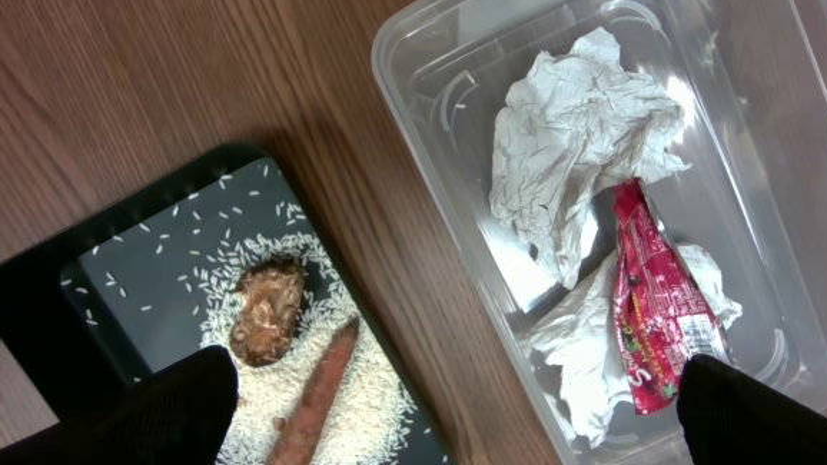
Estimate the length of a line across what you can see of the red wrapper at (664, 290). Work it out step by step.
Real size ≈ 4.7 cm
Endpoints: (614, 303), (695, 283)
Size in pixels = sqrt((695 - 614)^2 + (303 - 283)^2) = 83 px
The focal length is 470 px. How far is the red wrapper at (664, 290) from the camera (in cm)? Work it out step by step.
Depth = focal length * real size / size in pixels = 470 * 4.7 / 83 = 26.6 cm
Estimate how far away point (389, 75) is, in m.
0.191
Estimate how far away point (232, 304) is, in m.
0.301
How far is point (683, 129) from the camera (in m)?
0.301
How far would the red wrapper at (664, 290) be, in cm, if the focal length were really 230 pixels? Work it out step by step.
Depth = focal length * real size / size in pixels = 230 * 4.7 / 83 = 13.0 cm
